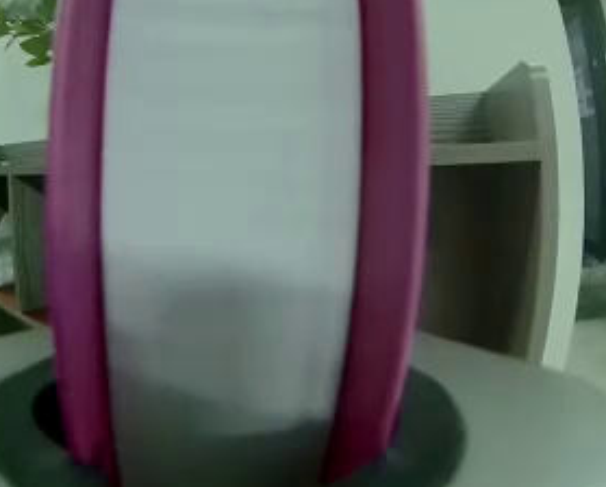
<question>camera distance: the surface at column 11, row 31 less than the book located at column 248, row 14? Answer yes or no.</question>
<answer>No.</answer>
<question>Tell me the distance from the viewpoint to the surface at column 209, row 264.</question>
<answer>2.1 inches.</answer>
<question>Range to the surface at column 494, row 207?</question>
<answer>11.3 inches.</answer>
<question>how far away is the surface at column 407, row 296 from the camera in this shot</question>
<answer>2.2 inches.</answer>
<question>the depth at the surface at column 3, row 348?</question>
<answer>2.5 inches.</answer>
